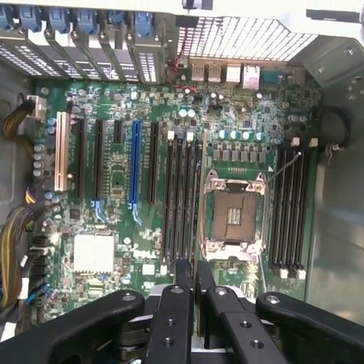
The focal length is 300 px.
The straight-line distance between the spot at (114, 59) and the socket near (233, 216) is 20.7 cm.
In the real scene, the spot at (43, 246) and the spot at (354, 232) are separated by 32.1 cm, point to point.
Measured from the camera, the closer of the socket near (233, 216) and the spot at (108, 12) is the spot at (108, 12).
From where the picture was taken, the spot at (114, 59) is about 26.1 cm away.
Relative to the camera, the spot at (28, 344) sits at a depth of 7.3 cm.
